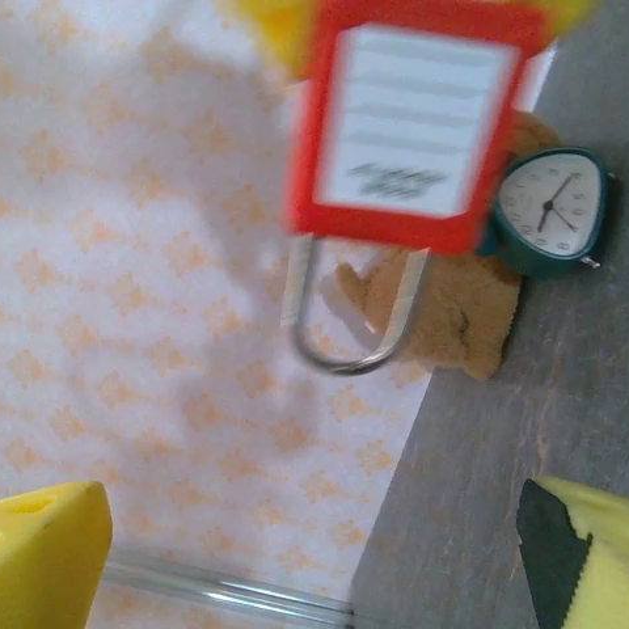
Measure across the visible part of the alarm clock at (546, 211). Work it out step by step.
Physical span: about 9.3 cm
Endpoints: (535, 277), (558, 148)
Apparent span = sqrt((558 - 535)^2 + (277 - 148)^2) = 131 px
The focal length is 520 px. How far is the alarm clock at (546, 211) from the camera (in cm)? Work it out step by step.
Depth = focal length * physical span / apparent span = 520 * 9.3 / 131 = 36.9 cm
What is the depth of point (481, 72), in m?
0.086
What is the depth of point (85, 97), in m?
0.575
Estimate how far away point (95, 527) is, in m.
0.084
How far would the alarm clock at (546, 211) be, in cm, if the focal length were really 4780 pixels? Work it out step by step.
Depth = focal length * physical span / apparent span = 4780 * 9.3 / 131 = 339.3 cm
